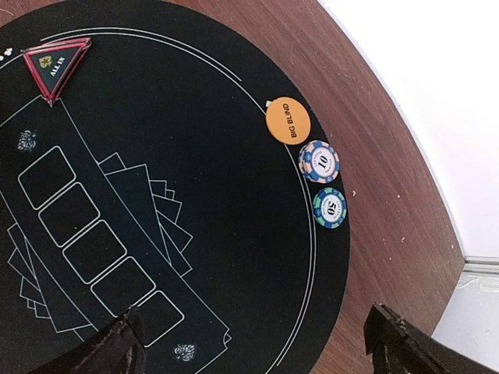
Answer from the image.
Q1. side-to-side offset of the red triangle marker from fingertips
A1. Left: 17.5 cm.

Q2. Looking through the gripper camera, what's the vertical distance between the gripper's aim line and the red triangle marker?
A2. Up: 11.8 cm.

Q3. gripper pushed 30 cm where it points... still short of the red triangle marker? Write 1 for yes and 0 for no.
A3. 0

